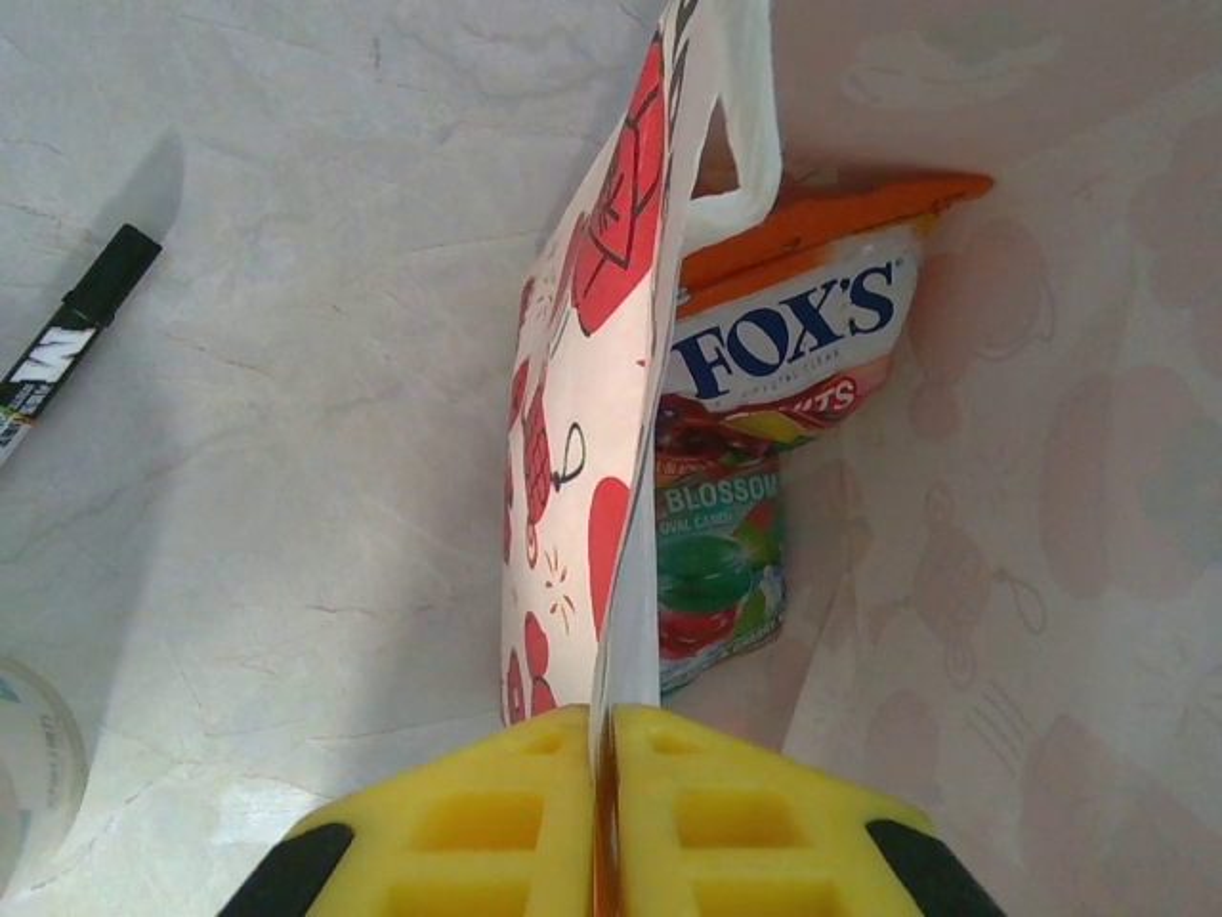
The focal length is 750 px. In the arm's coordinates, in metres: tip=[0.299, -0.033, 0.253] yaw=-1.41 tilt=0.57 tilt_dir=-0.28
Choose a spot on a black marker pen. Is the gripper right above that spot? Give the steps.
Black marker pen: at (44, 367)
Going straight down, the gripper lands at: (458, 573)
Gap right in the image ≈ -0.150 m
Gap up in the image ≈ 0.079 m
Image right, in the arm's axes = (cos(yaw), sin(yaw)) = (cos(-1.41), sin(-1.41)) = (0.160, -0.987)
Image up, in the arm's axes = (-sin(yaw), cos(yaw)) = (0.987, 0.160)
Move = gap right × image right + gap up × image up = -0.150 × (0.160, -0.987) + 0.079 × (0.987, 0.160) = (0.054, 0.161) m
New position = tip + move = (0.299, -0.033) + (0.054, 0.161) = (0.353, 0.128) m
Length of the move = √(0.054² + 0.161²) = 0.170 m
Lined up (within 0.02 m)? 0.170 ≥ 0.02, so no
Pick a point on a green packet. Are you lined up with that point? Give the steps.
Green packet: at (718, 514)
Going straight down, the gripper lands at: (458, 573)
Gap right in the image ≈ 0.099 m
Gap up in the image ≈ 0.023 m
Image right, in the arm's axes = (cos(yaw), sin(yaw)) = (cos(-1.41), sin(-1.41)) = (0.160, -0.987)
Image up, in the arm's axes = (-sin(yaw), cos(yaw)) = (0.987, 0.160)
Move = gap right × image right + gap up × image up = 0.099 × (0.160, -0.987) + 0.023 × (0.987, 0.160) = (0.039, -0.094) m
New position = tip + move = (0.299, -0.033) + (0.039, -0.094) = (0.338, -0.127) m
Length of the move = √(0.039² + (-0.094)²) = 0.102 m
Lined up (within 0.02 m)? 0.102 ≥ 0.02, so no
